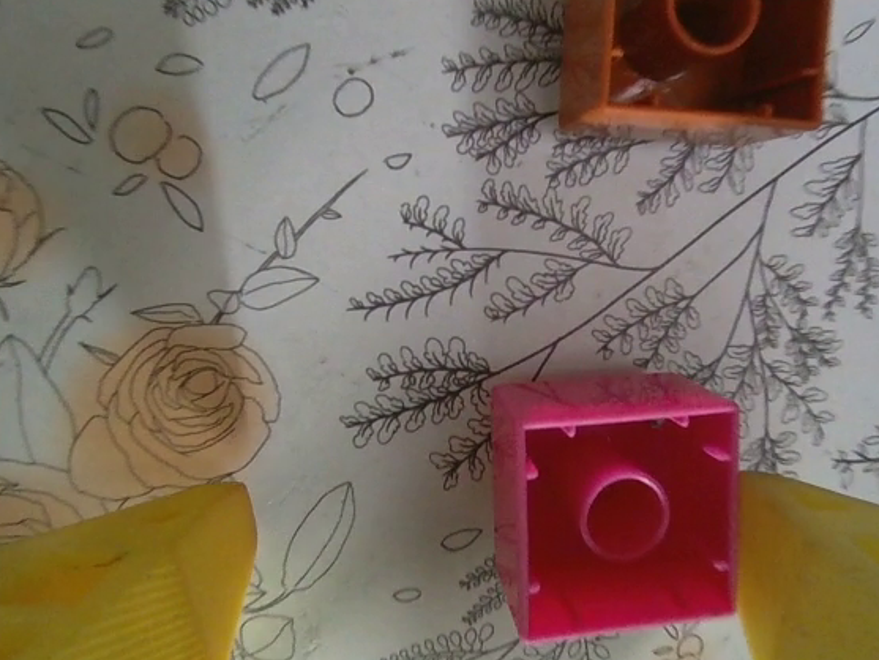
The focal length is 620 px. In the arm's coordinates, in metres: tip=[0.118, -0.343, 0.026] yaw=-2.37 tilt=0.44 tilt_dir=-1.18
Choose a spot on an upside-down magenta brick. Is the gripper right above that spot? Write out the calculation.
Upside-down magenta brick: pixel (619, 502)
Going straight down, the gripper lands at: (485, 508)
Error right in the picture: about 0.020 m
Error up in the picture: about 0.002 m
Picture right, in the arm's axes = (cos(yaw), sin(yaw)) = (cos(-2.37), sin(-2.37)) = (-0.717, -0.697)
Picture up, in the arm's axes = (-sin(yaw), cos(yaw)) = (0.697, -0.717)
Move = error right * picture right + error up * picture up = 0.020 * (-0.717, -0.697) + 0.002 * (0.697, -0.717) = (-0.013, -0.015) m
New position = tip + move = (0.118, -0.343) + (-0.013, -0.015) = (0.105, -0.358) m
Distance to move = sqrt((-0.013)^2 + (-0.015)^2) = 0.01985 m
Lined up (within 0.02 m)? 0.01985 < 0.02, so yes
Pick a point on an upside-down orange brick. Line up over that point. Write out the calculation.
Upside-down orange brick: pixel (699, 16)
Going straight down, the gripper lands at: (485, 508)
Error right in the picture: about 0.032 m
Error up in the picture: about 0.073 m
Picture right, in the arm's axes = (cos(yaw), sin(yaw)) = (cos(-2.37), sin(-2.37)) = (-0.717, -0.697)
Picture up, in the arm's axes = (-sin(yaw), cos(yaw)) = (0.697, -0.717)
Move = error right * picture right + error up * picture up = 0.032 * (-0.717, -0.697) + 0.073 * (0.697, -0.717) = (0.028, -0.075) m
New position = tip + move = (0.118, -0.343) + (0.028, -0.075) = (0.146, -0.418) m
Distance to move = sqrt(0.028^2 + (-0.075)^2) = 0.080 m
Lined up before the move (within 0.02 m)? 0.080 >= 0.02, so no
